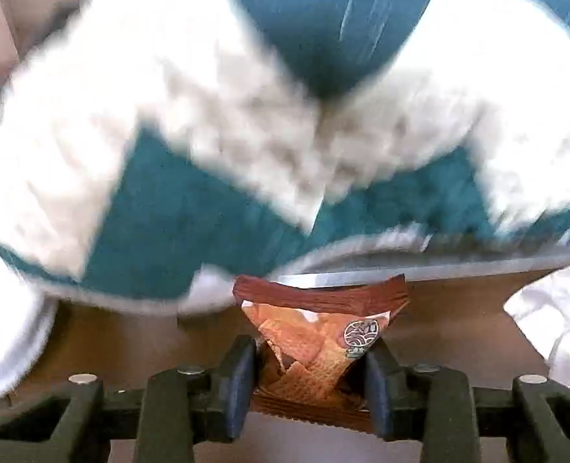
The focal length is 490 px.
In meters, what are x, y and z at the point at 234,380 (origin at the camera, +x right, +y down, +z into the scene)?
(-0.011, 0.033, 0.106)

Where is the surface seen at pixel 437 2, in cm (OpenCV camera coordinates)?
(6.1, -9.4, 18.0)

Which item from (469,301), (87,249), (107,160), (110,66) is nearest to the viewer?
(110,66)

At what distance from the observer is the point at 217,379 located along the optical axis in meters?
0.105

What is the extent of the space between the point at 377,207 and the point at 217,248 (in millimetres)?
101

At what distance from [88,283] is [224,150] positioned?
0.128m

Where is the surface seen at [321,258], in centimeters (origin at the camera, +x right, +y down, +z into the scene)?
(2.5, 1.8, 33.5)

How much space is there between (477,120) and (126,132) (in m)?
0.160

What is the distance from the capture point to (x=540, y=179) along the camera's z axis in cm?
26.8

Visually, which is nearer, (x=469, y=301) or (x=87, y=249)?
(x=87, y=249)

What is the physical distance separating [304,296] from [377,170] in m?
0.143

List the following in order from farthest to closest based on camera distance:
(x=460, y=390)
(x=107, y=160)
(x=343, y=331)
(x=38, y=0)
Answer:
1. (x=38, y=0)
2. (x=107, y=160)
3. (x=343, y=331)
4. (x=460, y=390)

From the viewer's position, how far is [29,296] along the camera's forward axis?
32.6 centimetres

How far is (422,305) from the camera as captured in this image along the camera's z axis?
0.545 meters

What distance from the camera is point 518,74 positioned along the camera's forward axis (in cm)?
19.3

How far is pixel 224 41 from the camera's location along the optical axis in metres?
0.174

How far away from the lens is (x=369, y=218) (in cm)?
31.3

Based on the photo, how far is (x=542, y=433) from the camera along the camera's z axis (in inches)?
2.72

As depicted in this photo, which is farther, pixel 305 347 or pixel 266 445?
pixel 266 445

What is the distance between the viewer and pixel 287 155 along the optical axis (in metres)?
0.244

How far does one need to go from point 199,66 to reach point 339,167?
0.105m

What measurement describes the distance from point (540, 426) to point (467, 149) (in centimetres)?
19.0

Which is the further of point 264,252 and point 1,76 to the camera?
point 1,76
